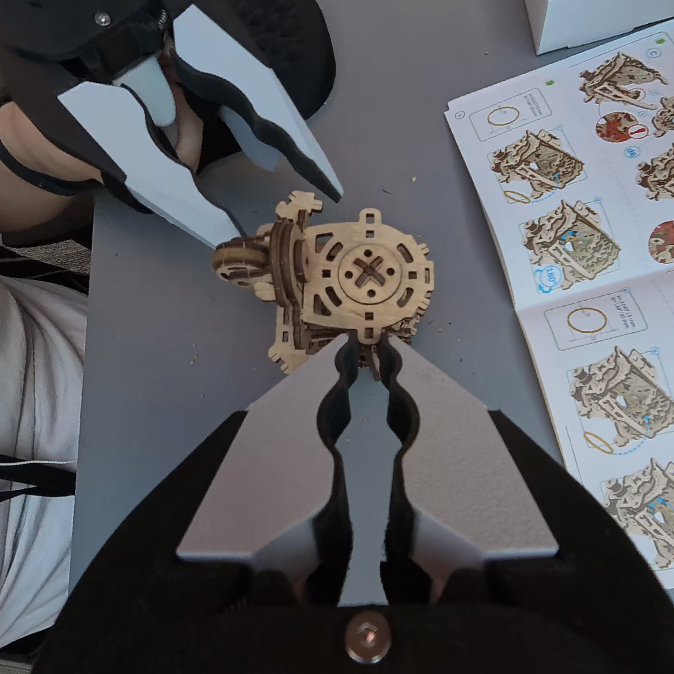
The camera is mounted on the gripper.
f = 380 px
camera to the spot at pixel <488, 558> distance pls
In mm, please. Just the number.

58

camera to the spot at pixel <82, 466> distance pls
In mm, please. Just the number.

279

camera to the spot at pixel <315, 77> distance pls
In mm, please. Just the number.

289

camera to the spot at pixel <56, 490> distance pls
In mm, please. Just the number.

298

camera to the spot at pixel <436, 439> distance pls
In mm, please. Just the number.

83

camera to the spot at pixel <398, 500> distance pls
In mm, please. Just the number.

70

